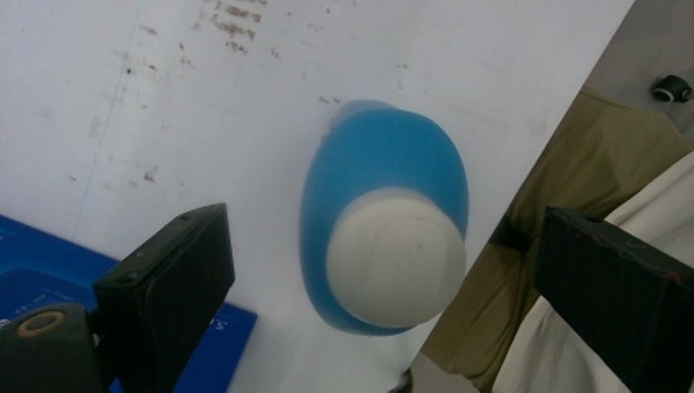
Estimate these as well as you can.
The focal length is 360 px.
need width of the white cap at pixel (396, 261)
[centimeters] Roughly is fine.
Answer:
3 centimeters.
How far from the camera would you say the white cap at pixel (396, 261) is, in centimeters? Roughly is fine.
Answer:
8 centimeters.
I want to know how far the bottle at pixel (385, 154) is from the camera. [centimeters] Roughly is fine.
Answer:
10 centimeters.
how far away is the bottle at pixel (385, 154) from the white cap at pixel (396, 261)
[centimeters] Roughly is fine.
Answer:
3 centimeters.
